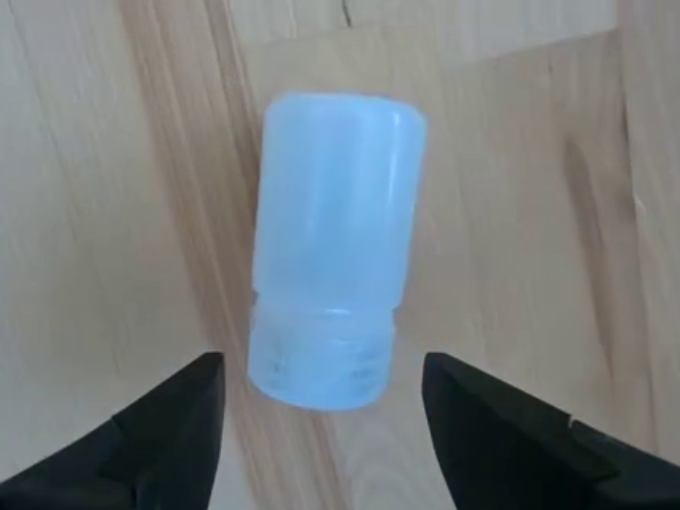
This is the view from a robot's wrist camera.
[request] Is the white bottle near (326, 247) on the gripper's line, within 50 mm? Reply YES or NO.
[reply] YES.
